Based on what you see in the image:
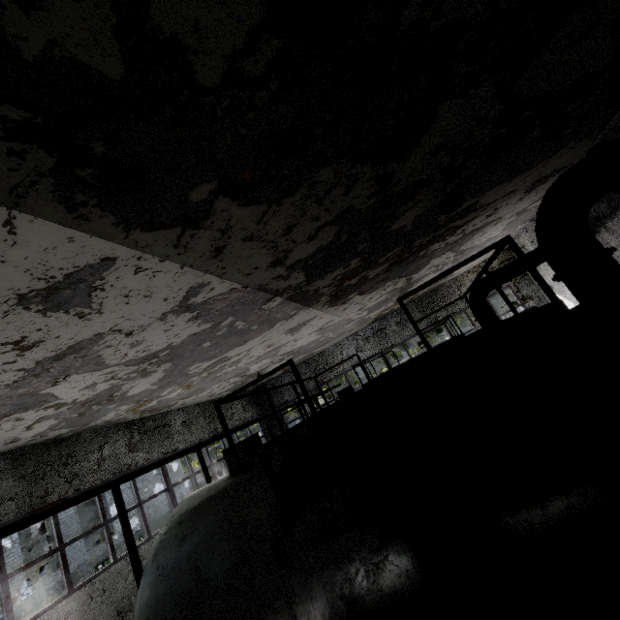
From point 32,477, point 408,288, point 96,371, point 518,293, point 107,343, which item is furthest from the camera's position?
point 518,293

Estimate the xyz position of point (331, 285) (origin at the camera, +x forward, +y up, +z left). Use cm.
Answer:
(902, 72, -63)

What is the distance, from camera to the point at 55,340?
16.5 feet

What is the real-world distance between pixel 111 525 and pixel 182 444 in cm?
2703

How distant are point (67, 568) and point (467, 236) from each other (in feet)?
53.1

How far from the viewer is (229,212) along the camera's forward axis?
4.21m

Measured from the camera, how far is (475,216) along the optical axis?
9.44 metres

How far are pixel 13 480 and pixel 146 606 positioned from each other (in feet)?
25.2

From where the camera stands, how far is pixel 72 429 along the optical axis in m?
10.0

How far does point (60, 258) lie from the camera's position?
3.58 meters

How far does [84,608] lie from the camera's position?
8.61m

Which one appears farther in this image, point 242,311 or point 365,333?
point 365,333

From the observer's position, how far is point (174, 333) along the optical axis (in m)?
6.97

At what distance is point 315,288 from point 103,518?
33.6ft

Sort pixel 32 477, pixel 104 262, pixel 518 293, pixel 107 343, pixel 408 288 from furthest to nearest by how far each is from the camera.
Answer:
1. pixel 518 293
2. pixel 408 288
3. pixel 32 477
4. pixel 107 343
5. pixel 104 262

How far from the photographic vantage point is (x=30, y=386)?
604 centimetres

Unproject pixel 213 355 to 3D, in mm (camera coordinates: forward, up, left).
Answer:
(9820, -1427, 3054)

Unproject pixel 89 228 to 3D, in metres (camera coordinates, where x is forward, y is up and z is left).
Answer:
(3.40, 0.90, 2.42)

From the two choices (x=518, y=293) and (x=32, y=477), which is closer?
(x=32, y=477)

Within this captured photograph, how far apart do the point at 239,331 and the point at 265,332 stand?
1.46 metres

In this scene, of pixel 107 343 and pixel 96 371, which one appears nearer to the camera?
pixel 107 343

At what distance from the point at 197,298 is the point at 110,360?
2601 mm

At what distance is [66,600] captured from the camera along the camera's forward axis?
8383 mm
